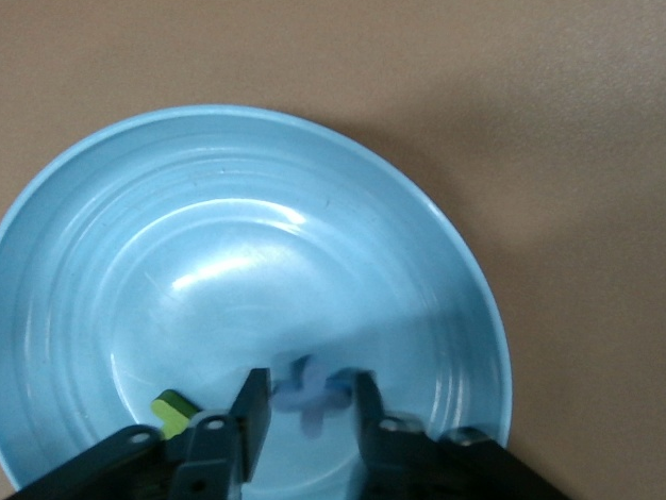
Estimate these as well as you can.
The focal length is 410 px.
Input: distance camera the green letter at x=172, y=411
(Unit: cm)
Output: Roughly 16.9 cm from the viewpoint.
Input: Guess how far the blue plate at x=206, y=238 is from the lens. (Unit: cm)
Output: About 16.2 cm from the camera.
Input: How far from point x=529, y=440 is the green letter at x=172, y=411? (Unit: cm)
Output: Roughly 14.5 cm in a straight line.
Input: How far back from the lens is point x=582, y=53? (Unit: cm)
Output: 13.8 cm.
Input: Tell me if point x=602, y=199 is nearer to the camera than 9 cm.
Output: no
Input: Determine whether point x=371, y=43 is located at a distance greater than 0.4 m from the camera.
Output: no
